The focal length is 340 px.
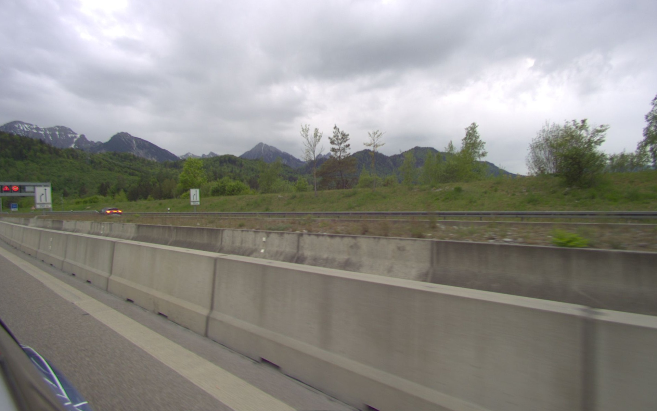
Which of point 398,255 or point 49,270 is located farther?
point 49,270

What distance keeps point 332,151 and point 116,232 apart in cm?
2915

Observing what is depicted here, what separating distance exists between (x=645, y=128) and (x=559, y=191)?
12.9 m

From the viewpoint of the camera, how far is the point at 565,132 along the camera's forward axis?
22.9 metres

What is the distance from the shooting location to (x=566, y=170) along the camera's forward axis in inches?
930

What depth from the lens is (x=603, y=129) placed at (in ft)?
72.1

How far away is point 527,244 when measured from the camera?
206 inches

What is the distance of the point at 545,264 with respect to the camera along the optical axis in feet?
16.6

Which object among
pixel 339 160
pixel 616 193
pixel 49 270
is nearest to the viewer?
pixel 49 270

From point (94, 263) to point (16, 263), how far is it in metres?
5.57

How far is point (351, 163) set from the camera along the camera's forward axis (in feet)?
148

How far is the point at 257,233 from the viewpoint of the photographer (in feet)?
31.3

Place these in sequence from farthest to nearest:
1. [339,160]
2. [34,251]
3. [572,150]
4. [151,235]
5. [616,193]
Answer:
[339,160] → [572,150] → [616,193] → [151,235] → [34,251]

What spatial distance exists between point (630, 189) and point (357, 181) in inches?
1108

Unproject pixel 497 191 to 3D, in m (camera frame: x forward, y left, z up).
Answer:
(25.76, -13.11, 0.91)

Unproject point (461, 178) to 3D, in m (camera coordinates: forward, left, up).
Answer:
(33.49, -13.52, 2.48)

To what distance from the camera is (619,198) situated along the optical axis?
63.9ft

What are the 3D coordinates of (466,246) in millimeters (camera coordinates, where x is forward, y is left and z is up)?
(5794, -2437, -694)

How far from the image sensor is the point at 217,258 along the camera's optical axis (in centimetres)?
1022

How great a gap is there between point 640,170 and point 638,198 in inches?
243

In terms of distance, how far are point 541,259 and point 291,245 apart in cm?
541

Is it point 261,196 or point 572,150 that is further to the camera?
point 261,196

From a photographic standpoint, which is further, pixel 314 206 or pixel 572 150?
pixel 314 206
